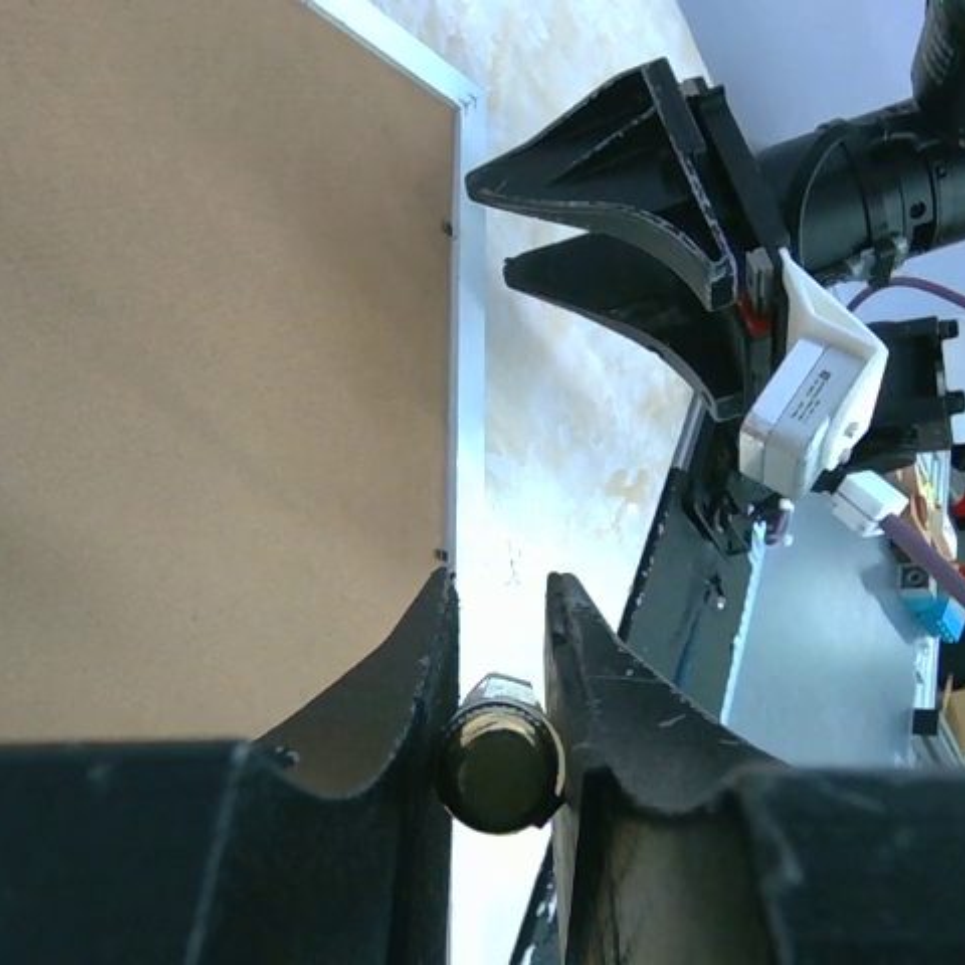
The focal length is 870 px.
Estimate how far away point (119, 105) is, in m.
0.260
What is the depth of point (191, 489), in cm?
26.7
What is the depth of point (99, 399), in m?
0.247
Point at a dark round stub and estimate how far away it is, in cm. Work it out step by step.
Pixel: (501, 752)
Edges: (498, 704), (498, 833)
Size in pixels = 833 - 704 = 129 px
Real size: about 1.5 cm
Distance = focal length * real size / size in pixels = 870 * 1.5 / 129 = 10.1 cm
